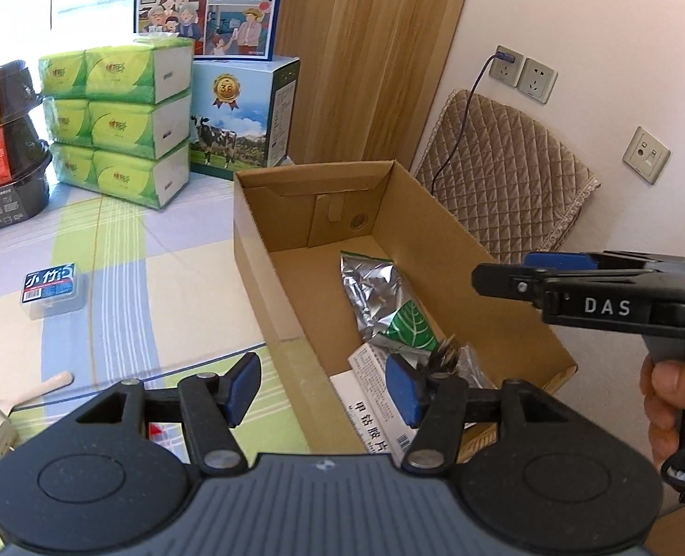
Prompt: How far do you reckon the surface at [120, 196] is from the surface at [111, 531] in millimetres? Tell me briefly.
Response: Close to 547 millimeters.

Prompt: Camera-to-surface at [111, 531] range in millimetres? Tell me briefly.
Response: About 34 millimeters from the camera.

Prompt: Determine the distance from the surface at [451, 393] to the surface at [221, 105]. Use millimetres. Answer in a sentence.
Response: It comes to 516 millimeters.

Prompt: I wonder if the surface at [451, 393] is further away from the camera than the surface at [221, 105].
Response: no

Prompt: Straight-line distance, the surface at [213, 168] to the surface at [56, 169] in millimetres? Tell me briefly.
Response: Estimated: 308 millimeters.

Prompt: farther from camera: the surface at [532, 71] or the surface at [120, 196]? Answer in a sentence.
Response: That's the surface at [532, 71].

Prompt: From the camera, how far is the surface at [56, 169] in millimetres? Tell me briefly.
Response: 440 millimeters, roughly.

